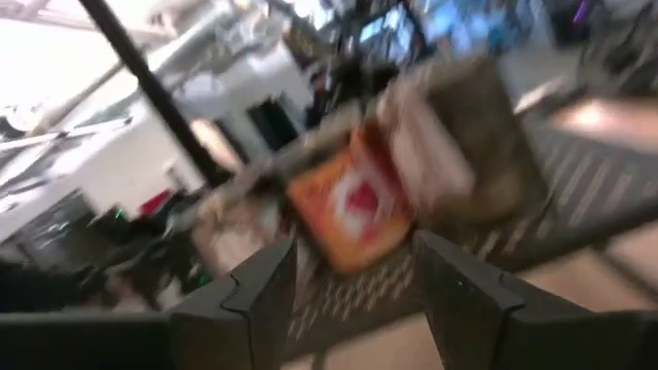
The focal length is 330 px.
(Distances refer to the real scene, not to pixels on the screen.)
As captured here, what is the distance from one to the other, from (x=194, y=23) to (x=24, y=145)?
2093mm

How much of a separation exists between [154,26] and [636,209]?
408.4 centimetres

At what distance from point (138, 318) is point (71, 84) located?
412.6 cm

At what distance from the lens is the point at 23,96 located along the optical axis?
3.123 meters

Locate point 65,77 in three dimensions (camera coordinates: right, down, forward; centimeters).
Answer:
(-250.9, -104.9, 317.0)

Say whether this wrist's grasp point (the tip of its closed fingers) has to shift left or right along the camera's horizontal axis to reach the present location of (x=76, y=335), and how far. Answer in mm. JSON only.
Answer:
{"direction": "left", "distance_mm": 37}

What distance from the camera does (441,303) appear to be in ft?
0.272

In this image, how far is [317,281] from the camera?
9.38 inches

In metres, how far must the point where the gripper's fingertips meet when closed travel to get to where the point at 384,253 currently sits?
0.119

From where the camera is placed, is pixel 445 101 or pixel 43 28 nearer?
pixel 445 101

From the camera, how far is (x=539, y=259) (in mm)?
170

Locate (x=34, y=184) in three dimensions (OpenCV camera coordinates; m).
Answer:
(-2.924, -0.020, 3.304)

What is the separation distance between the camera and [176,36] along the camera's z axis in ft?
11.231

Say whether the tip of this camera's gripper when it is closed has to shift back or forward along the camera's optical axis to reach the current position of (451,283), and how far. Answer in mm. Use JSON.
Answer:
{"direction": "back", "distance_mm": 32}

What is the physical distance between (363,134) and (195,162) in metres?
0.564

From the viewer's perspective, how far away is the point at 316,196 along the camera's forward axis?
21.1cm

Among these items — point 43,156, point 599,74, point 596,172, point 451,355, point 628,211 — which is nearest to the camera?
point 451,355

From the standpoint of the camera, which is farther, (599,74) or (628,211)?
(599,74)

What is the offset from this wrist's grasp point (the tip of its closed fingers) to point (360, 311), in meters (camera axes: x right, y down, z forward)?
(0.010, 0.057, 0.092)

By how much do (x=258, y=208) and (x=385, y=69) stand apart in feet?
1.446

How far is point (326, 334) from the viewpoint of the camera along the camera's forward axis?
199 millimetres

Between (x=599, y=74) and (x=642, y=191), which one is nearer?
(x=642, y=191)

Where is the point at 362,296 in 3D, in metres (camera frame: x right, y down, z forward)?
(0.023, 0.071, 0.213)

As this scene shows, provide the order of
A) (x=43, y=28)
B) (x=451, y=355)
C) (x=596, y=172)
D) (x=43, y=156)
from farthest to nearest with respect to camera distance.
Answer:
(x=43, y=156) → (x=43, y=28) → (x=596, y=172) → (x=451, y=355)

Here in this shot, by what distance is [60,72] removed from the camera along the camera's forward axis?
3.152 meters

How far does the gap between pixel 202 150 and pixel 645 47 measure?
3.131 metres

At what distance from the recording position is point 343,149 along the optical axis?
0.690 ft
